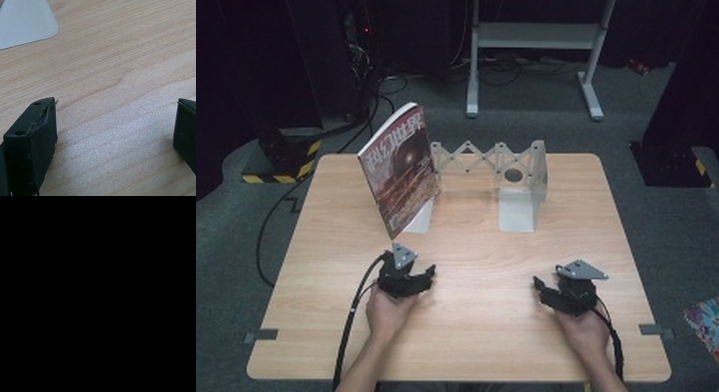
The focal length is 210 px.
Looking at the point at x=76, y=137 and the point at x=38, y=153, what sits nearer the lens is the point at x=38, y=153.
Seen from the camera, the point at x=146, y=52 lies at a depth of 0.14 meters.
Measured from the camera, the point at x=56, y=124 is 0.10 meters away.
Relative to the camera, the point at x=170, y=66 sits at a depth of 0.14 meters.
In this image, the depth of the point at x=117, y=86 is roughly 0.13 meters.
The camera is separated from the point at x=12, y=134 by 0.06 meters.
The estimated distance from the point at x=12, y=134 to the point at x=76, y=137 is 0.05 meters.
